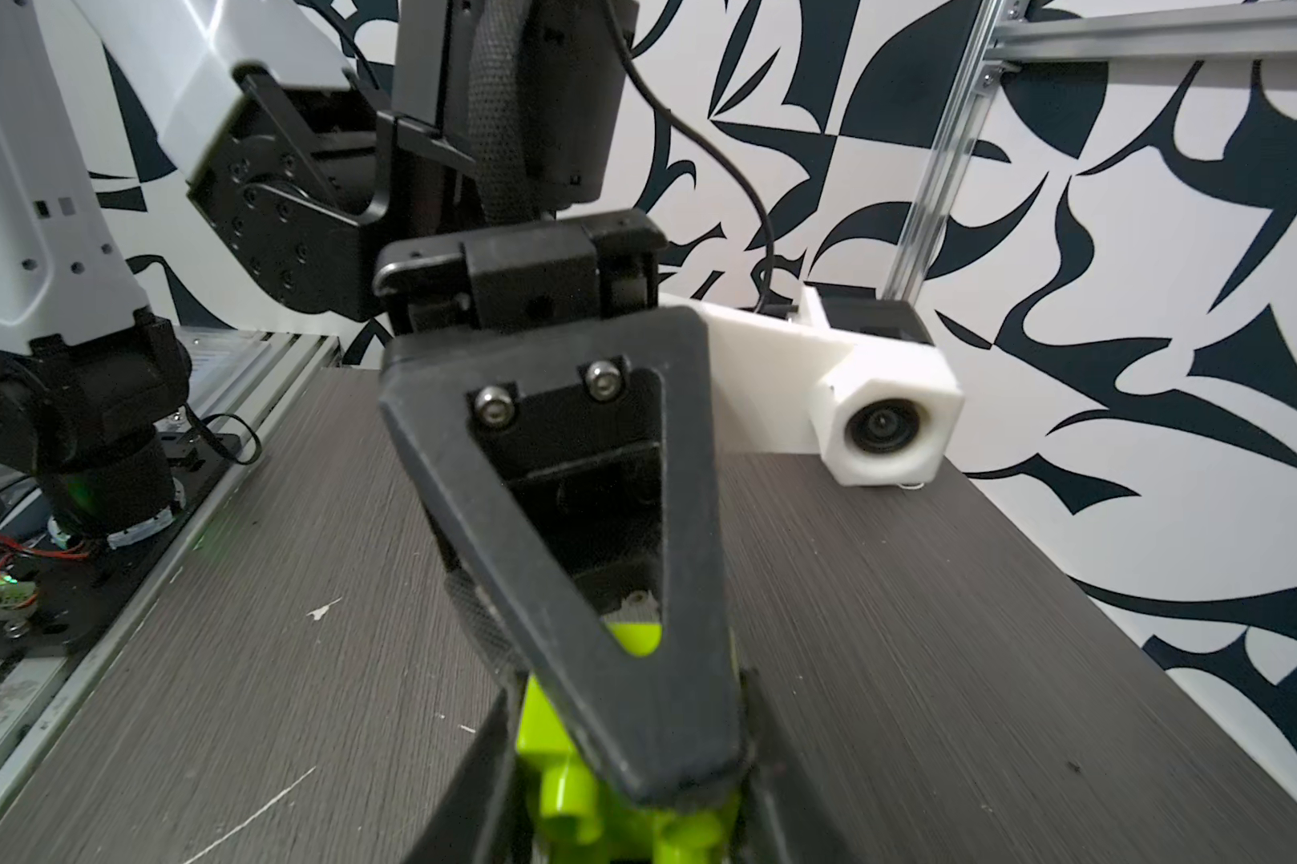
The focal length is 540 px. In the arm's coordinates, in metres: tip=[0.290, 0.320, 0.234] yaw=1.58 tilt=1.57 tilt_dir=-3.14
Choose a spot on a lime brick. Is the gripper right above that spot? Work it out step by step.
Lime brick: pixel (558, 788)
Spot straight below the gripper: (647, 698)
Error right in the picture ≈ -0.014 m
Error up in the picture ≈ -0.022 m
Picture right, in the arm's axes = (cos(yaw), sin(yaw)) = (cos(1.58), sin(1.58)) = (-0.009, 1.000)
Picture up, in the arm's axes = (-sin(yaw), cos(yaw)) = (-1.000, -0.009)
Move = error right * picture right + error up * picture up = -0.014 * (-0.009, 1.000) + (-0.022) * (-1.000, -0.009) = (0.022, -0.014) m
New position = tip + move = (0.290, 0.320) + (0.022, -0.014) = (0.312, 0.306) m
Length of the move = sqrt(0.022^2 + (-0.014)^2) = 0.026 m
Lined up (within 0.02 m)? 0.026 >= 0.02, so no
